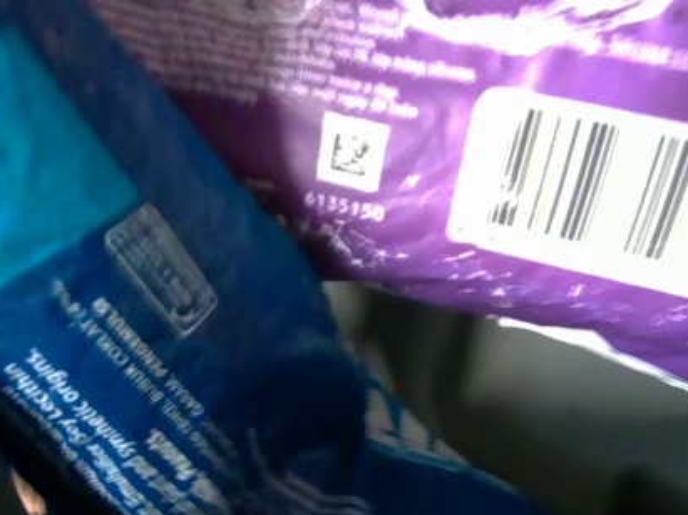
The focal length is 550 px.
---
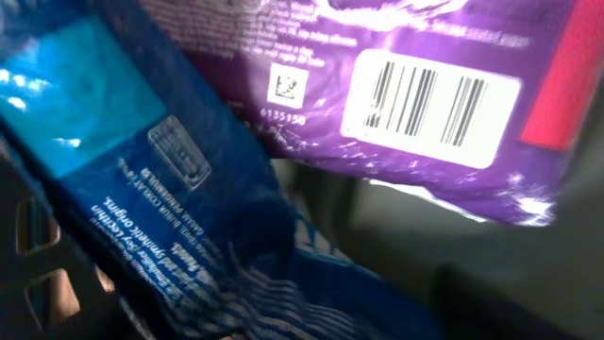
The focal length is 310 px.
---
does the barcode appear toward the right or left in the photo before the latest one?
Right.

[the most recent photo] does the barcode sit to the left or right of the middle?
Right.

